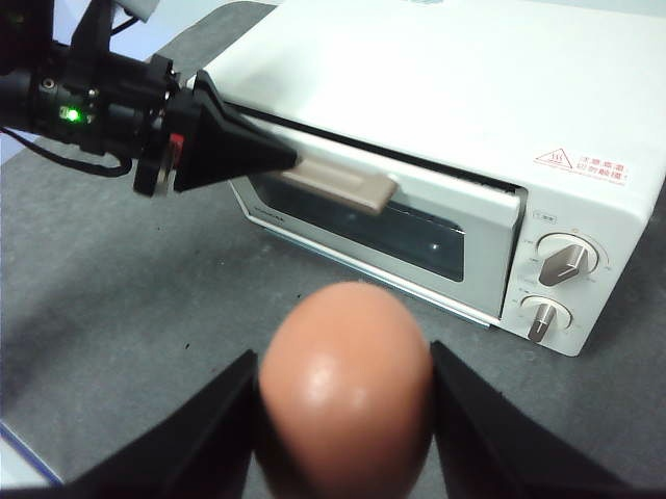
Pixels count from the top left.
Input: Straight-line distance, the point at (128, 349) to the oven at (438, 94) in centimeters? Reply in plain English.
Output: approx 39.3 cm
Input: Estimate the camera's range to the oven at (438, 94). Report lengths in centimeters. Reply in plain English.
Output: About 34.2 cm from the camera.
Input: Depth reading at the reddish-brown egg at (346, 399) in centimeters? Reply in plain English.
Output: The reddish-brown egg at (346, 399) sits about 8.8 cm away.
